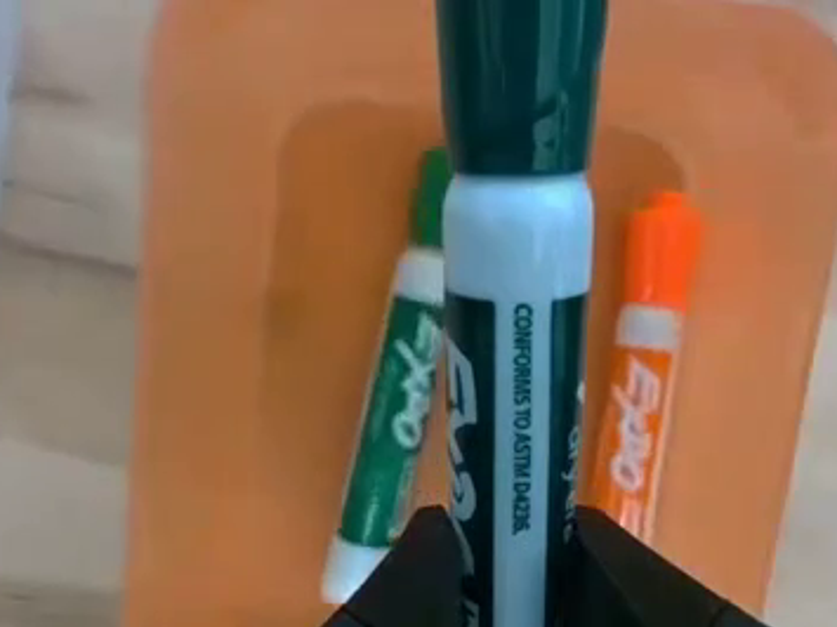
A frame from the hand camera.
If a depth map placed the green cap at x=519, y=45 at the distance where the orange cap at x=668, y=225 really is, would the mapped distance for the green cap at x=519, y=45 be too high or too low?
Answer: too high
Numbering the items starting from the image's right edge, which gets number 1, the orange cap at x=668, y=225 or the green cap at x=519, y=45?
Answer: the orange cap
From the camera's view, is the claim 'the green cap at x=519, y=45 is not right of the orange cap at x=668, y=225' mistaken?
Answer: no
